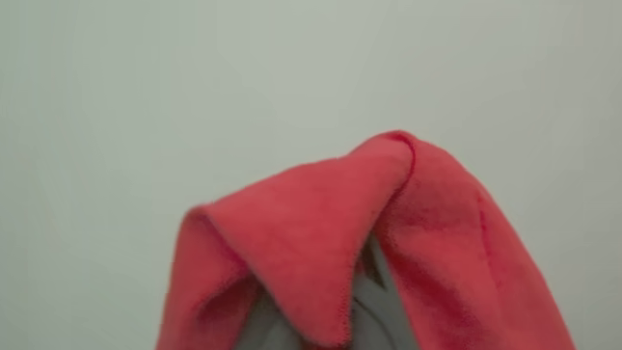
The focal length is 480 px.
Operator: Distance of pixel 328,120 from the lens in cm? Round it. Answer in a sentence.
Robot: The camera is 65cm from pixel 328,120.
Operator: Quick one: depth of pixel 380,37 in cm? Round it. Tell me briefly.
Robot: About 63cm from the camera.
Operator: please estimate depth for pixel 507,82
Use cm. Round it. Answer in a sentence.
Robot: Its depth is about 63cm.
